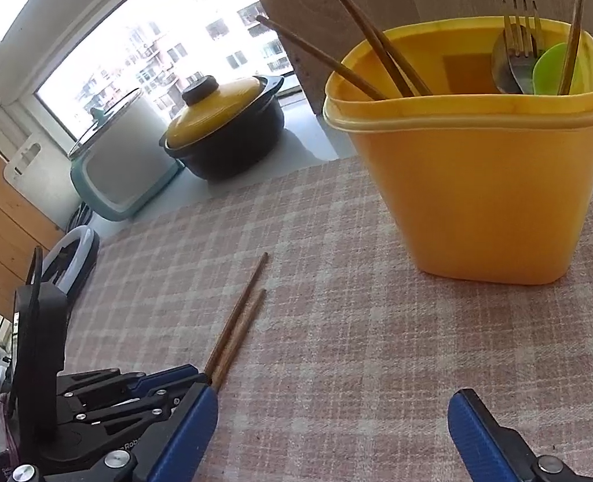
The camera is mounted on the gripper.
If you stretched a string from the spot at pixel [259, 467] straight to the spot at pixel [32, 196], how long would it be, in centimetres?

about 76.6 centimetres

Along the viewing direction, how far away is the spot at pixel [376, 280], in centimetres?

about 25.5 centimetres

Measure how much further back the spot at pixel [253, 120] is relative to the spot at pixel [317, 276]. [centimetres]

about 12.7 centimetres

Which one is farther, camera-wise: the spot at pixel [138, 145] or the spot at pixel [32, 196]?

the spot at pixel [32, 196]

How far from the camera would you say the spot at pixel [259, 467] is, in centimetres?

about 20.1 centimetres

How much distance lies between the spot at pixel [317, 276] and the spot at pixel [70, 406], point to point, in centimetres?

about 21.0 centimetres

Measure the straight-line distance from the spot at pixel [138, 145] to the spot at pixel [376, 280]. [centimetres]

about 43.3 centimetres

